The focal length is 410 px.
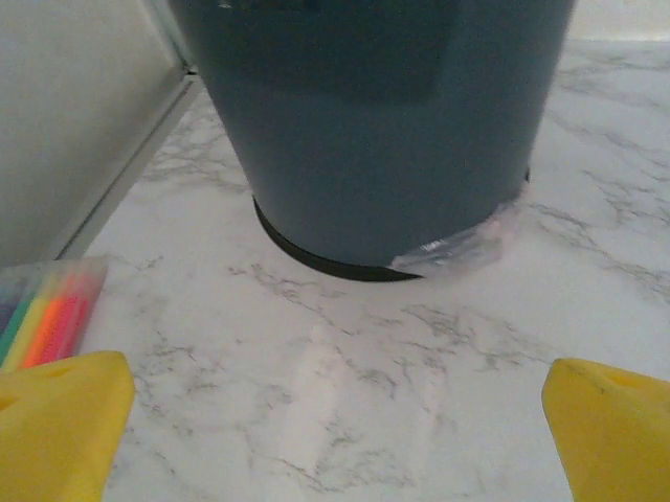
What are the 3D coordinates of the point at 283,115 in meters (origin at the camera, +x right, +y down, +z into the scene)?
(-0.023, -0.061, 0.187)

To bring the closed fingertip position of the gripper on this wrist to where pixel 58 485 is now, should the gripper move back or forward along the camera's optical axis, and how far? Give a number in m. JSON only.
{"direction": "back", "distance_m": 0.020}

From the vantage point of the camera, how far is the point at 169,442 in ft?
0.846

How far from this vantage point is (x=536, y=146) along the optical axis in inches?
13.52

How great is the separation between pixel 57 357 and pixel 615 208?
16.51 inches

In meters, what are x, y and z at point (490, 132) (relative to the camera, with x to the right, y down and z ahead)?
(0.078, -0.058, 0.202)

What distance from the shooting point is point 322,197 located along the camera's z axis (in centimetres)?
23.2

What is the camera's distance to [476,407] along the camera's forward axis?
240 mm

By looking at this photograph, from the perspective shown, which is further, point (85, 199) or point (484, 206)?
point (85, 199)

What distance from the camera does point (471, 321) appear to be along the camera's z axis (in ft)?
0.886

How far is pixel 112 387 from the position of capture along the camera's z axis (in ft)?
0.298

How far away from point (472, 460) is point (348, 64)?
213 mm

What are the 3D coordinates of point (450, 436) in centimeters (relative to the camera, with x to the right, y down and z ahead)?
(6.7, 10.8, 23.4)

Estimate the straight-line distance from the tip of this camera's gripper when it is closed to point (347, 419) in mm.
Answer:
170

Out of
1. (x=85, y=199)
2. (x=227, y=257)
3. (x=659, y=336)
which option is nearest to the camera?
(x=659, y=336)

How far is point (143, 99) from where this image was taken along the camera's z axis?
511 mm

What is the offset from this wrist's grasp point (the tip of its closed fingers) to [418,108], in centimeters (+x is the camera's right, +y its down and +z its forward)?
(3.5, -9.0, 7.9)

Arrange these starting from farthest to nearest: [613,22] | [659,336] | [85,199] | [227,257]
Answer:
[85,199], [613,22], [227,257], [659,336]

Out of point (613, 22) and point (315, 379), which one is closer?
point (315, 379)

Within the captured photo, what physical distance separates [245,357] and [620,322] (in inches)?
9.58

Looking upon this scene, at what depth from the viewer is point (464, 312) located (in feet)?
0.899

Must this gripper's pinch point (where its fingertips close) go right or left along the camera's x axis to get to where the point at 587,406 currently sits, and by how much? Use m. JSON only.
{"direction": "right", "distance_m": 0.050}

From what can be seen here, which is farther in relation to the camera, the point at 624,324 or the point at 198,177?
the point at 198,177

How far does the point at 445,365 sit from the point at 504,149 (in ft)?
0.440

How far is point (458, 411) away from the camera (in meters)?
0.241

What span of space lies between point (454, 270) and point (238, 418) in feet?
0.572

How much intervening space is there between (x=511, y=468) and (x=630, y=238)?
17.9cm
